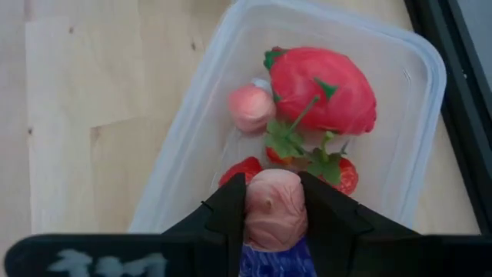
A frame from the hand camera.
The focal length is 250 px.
- How wide is the small pink ball at 251,105 where the fingers would close on it?
- ~2.6 centimeters.
- How wide is the large red fruit at 311,71 where the fingers would close on it?
- ~5.8 centimeters.
